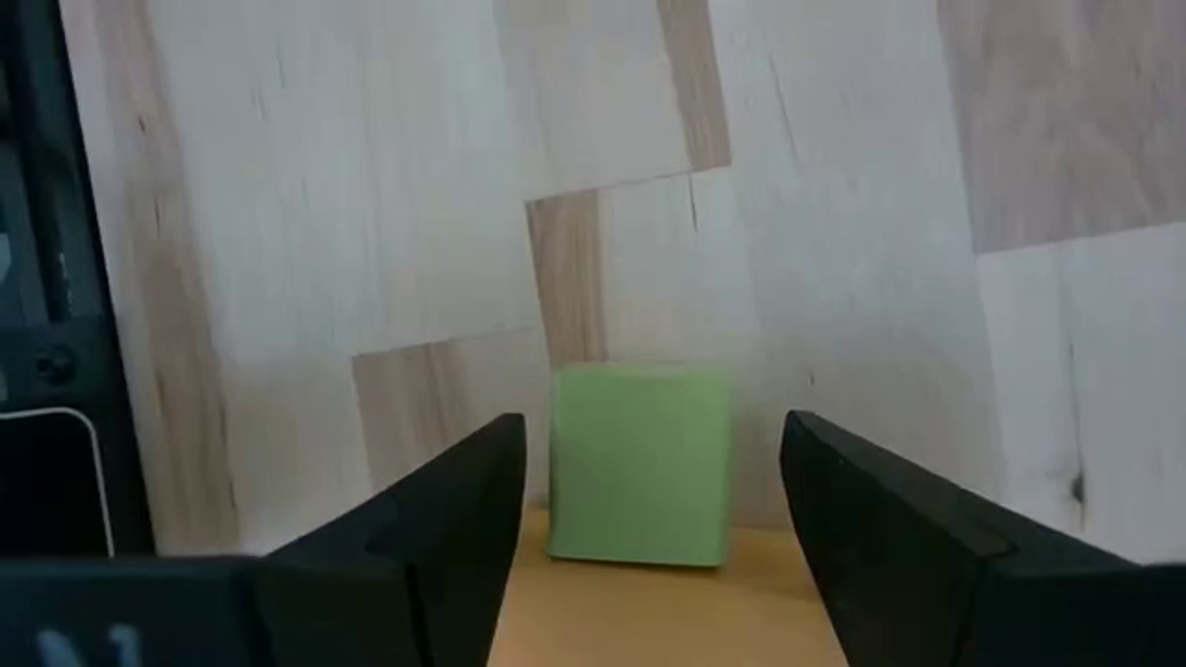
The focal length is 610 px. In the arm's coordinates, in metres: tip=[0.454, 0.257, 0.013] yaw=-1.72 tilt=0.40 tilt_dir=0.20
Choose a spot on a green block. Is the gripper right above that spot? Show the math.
Green block: pixel (640, 460)
Spot straight below the gripper: (657, 440)
Error right in the picture ≈ -0.001 m
Error up in the picture ≈ 0.000 m
Picture right, in the arm's axes = (cos(yaw), sin(yaw)) = (cos(-1.72), sin(-1.72)) = (-0.149, -0.989)
Picture up, in the arm's axes = (-sin(yaw), cos(yaw)) = (0.989, -0.149)
Move = error right × picture right + error up × picture up = -0.001 × (-0.149, -0.989) + 0.000 × (0.989, -0.149) = (0.000, 0.001) m
Target = tip + move = (0.454, 0.257) + (0.000, 0.001) = (0.454, 0.258) m
Distance to move = √(0.000² + 0.001²) = 0.001 m
Lined up (within 0.02 m)? 0.001 < 0.02, so yes
